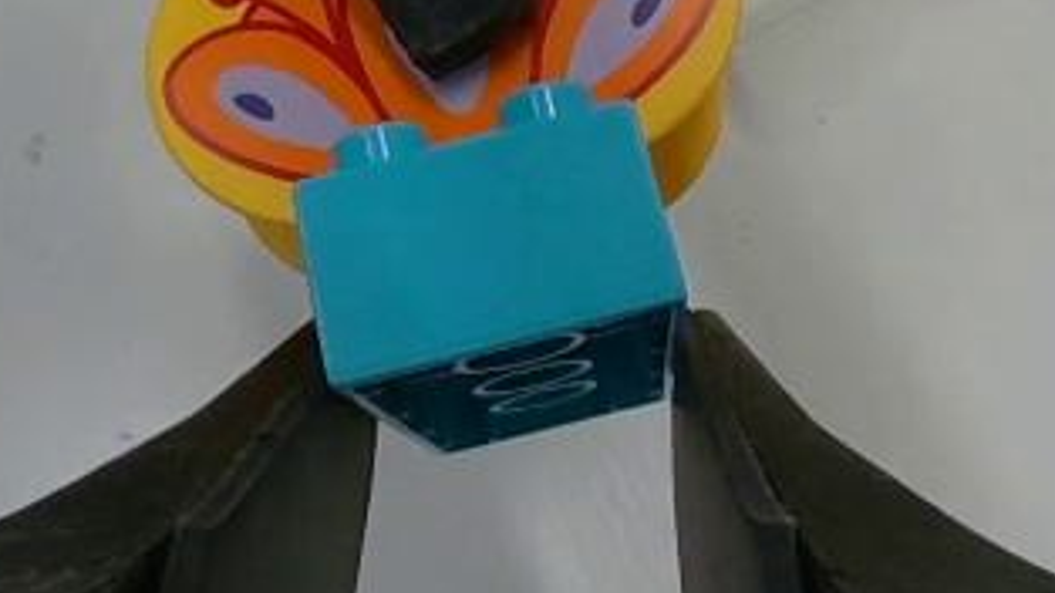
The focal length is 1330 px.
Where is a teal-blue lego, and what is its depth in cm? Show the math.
Pixel: (493, 271)
Edges: (319, 314), (666, 226)
Span in pixels = √((666 − 319)² + (314 − 226)²) = 358 px
Physical span ≈ 3.1 cm
Depth = focal length × physical span ÷ span in pixels = 1330 × 3.1 ÷ 358 = 11.5 cm
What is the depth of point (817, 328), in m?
0.37
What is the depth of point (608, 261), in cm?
11.6
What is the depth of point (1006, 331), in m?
0.37
